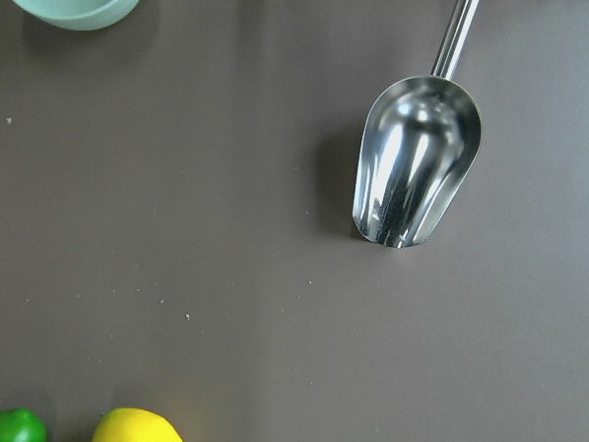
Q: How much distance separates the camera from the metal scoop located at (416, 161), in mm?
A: 394 mm
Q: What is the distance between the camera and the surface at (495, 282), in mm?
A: 400 mm
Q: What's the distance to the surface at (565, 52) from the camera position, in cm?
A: 42 cm
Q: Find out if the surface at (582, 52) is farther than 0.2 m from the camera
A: Yep
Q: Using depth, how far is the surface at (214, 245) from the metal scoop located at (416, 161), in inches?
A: 8 in
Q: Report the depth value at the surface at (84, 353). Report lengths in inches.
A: 16 in
